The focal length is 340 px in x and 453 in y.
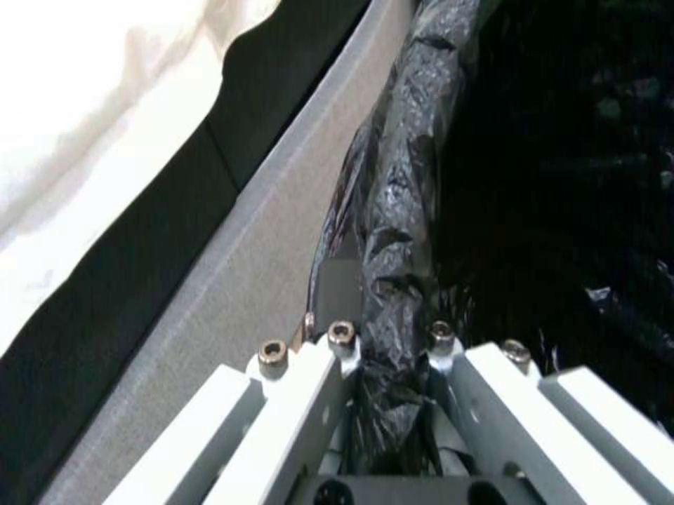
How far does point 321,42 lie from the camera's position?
23.40 inches

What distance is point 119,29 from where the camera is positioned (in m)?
0.229

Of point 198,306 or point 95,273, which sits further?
point 198,306

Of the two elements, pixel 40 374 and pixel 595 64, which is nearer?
pixel 595 64

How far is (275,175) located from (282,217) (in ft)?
0.148

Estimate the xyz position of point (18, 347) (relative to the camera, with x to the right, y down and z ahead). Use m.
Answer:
(-0.246, 0.055, 0.259)

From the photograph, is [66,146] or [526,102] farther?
[66,146]

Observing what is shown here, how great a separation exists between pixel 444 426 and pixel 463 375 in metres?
0.015

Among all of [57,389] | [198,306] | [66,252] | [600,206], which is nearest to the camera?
[600,206]

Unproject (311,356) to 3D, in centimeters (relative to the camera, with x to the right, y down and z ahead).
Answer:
(-0.7, 2.0, 8.9)

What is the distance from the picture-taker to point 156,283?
360 millimetres

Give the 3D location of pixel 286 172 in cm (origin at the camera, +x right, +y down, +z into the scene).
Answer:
(-7.4, -8.5, 48.9)

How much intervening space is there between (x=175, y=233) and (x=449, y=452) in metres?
0.358

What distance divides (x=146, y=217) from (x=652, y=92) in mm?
391

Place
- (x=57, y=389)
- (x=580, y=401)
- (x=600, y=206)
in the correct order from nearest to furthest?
(x=580, y=401) < (x=600, y=206) < (x=57, y=389)

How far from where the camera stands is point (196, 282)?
15.49 inches

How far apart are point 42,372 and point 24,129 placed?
157 millimetres

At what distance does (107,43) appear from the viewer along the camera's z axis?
22.5cm

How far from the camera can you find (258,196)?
0.462 metres

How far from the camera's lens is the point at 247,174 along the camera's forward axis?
471mm

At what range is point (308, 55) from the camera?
56.4 cm

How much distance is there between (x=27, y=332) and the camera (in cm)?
26.3

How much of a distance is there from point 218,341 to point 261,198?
14.9cm
